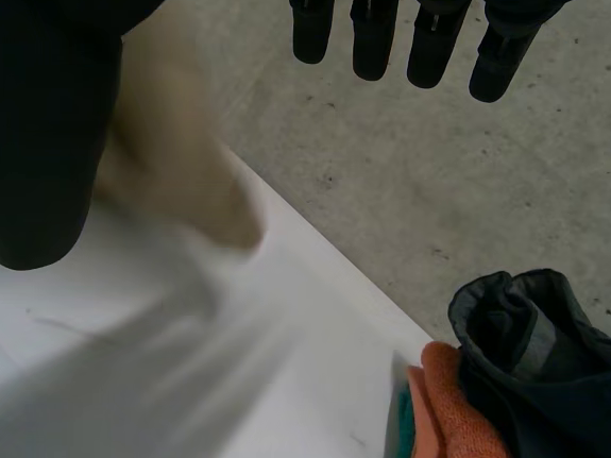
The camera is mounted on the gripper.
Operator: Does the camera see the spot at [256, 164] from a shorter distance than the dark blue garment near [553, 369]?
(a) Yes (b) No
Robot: (b) No
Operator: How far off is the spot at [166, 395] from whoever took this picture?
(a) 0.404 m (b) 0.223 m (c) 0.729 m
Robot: (b) 0.223 m
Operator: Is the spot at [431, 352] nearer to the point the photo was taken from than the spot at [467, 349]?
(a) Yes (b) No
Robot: (b) No
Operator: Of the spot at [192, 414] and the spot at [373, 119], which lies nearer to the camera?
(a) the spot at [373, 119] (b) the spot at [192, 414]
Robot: (b) the spot at [192, 414]
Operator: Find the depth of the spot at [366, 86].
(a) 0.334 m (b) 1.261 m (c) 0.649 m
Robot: (c) 0.649 m
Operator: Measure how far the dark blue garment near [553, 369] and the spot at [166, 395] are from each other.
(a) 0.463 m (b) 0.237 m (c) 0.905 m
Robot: (b) 0.237 m
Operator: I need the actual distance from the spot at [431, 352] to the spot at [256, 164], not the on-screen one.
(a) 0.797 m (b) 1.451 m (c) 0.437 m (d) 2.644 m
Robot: (c) 0.437 m
